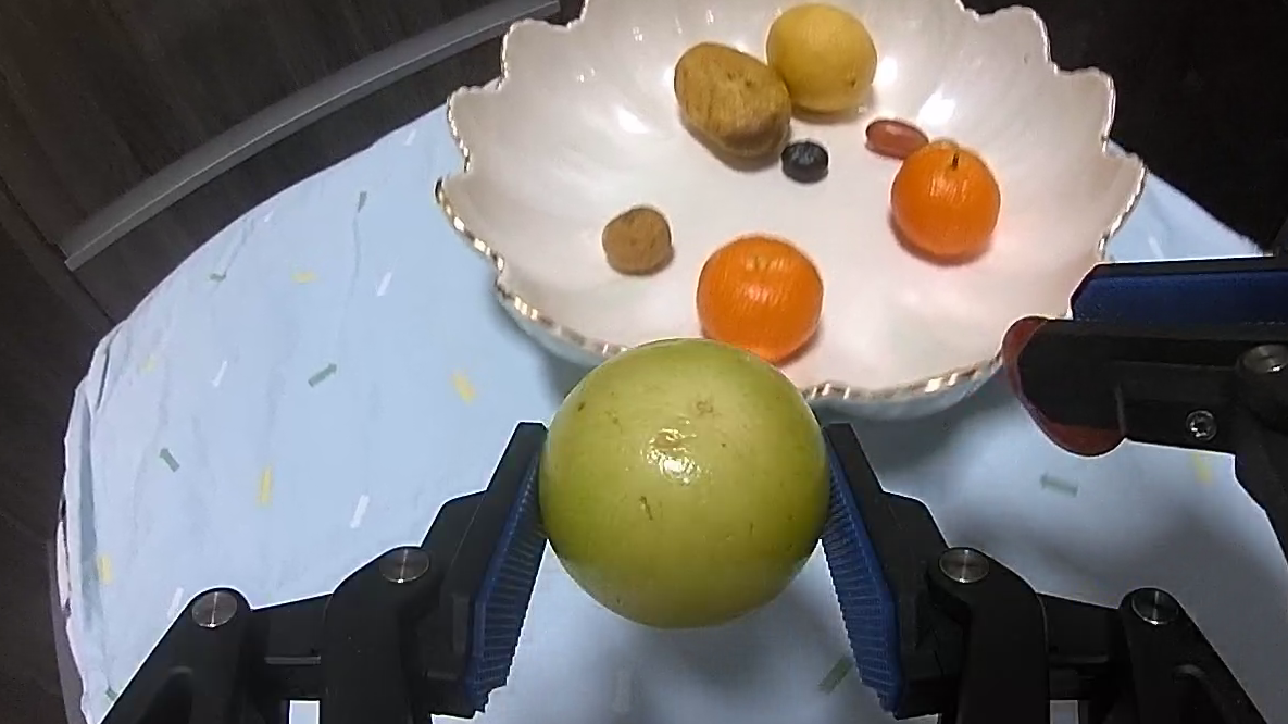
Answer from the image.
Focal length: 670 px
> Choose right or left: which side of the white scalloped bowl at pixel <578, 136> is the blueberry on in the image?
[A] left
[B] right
[B]
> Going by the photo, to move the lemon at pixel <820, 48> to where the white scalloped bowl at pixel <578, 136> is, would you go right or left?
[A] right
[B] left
[B]
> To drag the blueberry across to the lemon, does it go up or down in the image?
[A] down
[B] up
[B]
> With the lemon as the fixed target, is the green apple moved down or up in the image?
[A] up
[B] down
[A]
